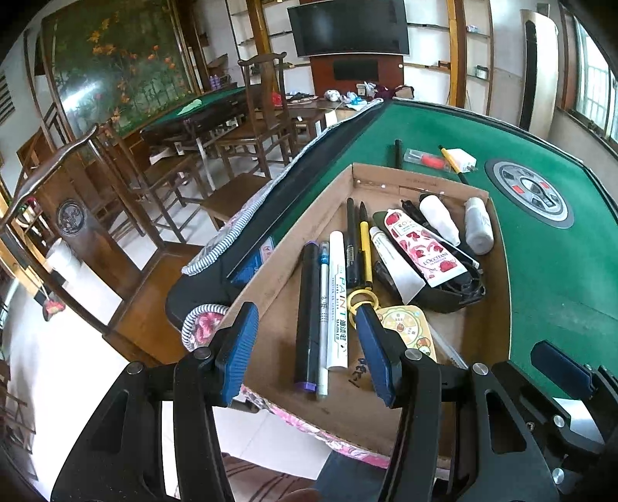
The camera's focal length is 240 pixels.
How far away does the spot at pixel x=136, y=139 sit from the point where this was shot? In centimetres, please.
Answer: 184.4 cm
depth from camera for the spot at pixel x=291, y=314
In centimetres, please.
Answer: 20.0 cm
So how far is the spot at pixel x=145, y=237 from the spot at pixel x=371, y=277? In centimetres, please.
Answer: 192.9 cm
